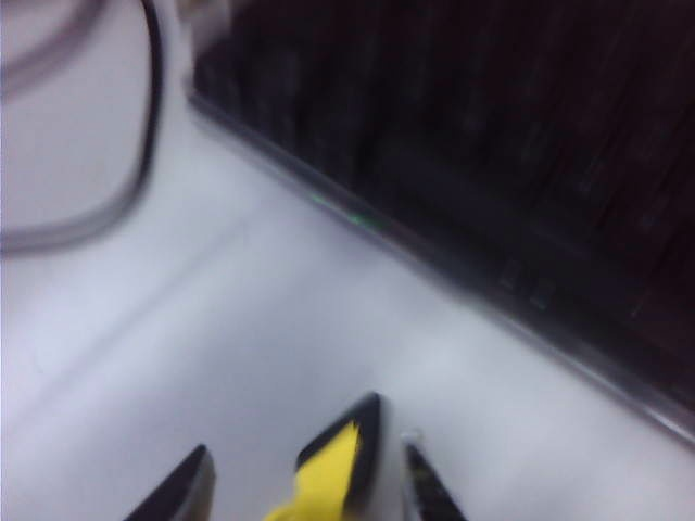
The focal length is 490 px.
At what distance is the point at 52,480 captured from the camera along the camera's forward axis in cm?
14.3

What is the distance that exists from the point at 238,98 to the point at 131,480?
12.2 cm

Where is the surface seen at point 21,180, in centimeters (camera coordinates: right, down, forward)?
(-11.7, -2.8, 17.4)

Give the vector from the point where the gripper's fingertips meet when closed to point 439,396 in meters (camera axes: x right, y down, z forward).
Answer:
(0.035, 0.005, 0.055)

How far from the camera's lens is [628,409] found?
150 mm

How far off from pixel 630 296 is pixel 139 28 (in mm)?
197

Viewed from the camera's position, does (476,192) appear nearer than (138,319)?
Yes

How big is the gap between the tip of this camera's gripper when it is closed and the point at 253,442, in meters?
0.057

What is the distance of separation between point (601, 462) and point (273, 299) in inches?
4.33

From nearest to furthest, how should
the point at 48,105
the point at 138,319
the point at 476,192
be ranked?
the point at 476,192 → the point at 138,319 → the point at 48,105

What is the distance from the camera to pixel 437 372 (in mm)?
153

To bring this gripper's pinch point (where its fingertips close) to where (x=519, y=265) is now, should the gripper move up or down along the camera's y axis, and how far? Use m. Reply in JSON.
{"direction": "up", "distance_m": 0.035}

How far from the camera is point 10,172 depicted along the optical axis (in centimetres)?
17.5

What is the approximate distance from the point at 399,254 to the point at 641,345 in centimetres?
7.4

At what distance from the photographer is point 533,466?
0.144m

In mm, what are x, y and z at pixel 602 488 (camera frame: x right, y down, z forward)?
(71, 66, 142)

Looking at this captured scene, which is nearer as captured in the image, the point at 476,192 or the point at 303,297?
the point at 476,192

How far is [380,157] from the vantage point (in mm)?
147

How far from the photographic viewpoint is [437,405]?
0.150 meters

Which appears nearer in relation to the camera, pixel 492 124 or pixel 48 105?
pixel 492 124

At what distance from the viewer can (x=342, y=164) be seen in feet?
0.503

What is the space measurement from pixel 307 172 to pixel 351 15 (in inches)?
1.97

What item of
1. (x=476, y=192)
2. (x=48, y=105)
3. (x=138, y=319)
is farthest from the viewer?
(x=48, y=105)

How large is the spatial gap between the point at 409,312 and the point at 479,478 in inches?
2.05

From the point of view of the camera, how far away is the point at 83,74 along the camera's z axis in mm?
189

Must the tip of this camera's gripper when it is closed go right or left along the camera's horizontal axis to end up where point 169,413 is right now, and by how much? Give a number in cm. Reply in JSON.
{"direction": "left", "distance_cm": 4.6}

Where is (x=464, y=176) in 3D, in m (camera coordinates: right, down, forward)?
(0.031, -0.023, 0.137)
